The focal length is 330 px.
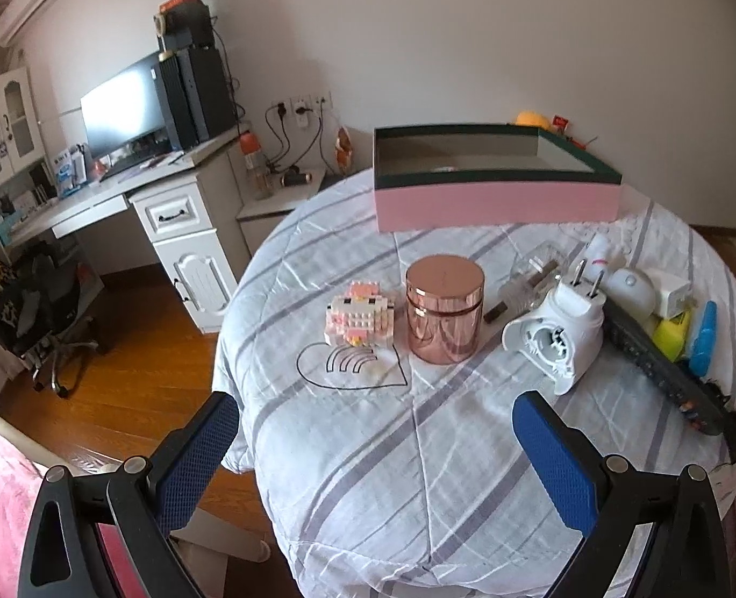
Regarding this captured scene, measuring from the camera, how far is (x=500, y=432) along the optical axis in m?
0.150

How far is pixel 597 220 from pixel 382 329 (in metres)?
0.287

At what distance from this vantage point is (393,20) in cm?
95.1

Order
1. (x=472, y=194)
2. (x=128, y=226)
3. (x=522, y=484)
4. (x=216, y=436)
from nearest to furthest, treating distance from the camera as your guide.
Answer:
(x=216, y=436) → (x=522, y=484) → (x=472, y=194) → (x=128, y=226)

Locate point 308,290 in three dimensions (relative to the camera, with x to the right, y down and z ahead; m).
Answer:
(-0.047, -0.007, 0.260)

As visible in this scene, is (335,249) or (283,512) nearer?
(283,512)

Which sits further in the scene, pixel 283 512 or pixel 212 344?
pixel 212 344

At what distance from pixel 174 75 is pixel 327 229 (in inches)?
40.43

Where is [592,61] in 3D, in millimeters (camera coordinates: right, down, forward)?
(1017, -1085, 945)

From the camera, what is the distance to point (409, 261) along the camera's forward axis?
276 millimetres

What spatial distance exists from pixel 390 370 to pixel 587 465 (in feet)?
0.450

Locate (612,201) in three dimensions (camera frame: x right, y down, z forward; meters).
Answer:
(0.271, -0.108, 0.283)

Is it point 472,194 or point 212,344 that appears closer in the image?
point 472,194

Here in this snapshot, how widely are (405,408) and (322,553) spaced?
10.0 cm

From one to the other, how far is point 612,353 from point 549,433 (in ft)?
0.469

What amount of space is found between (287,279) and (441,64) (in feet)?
4.165

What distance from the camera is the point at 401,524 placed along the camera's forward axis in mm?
126

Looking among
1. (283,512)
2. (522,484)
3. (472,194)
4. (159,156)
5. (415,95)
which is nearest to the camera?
(522,484)

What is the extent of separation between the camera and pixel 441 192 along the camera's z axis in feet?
0.964

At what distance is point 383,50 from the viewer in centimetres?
103.7

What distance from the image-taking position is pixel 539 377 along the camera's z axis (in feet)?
0.561

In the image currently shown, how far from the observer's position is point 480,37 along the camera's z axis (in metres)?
0.972

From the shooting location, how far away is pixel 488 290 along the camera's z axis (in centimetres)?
23.5
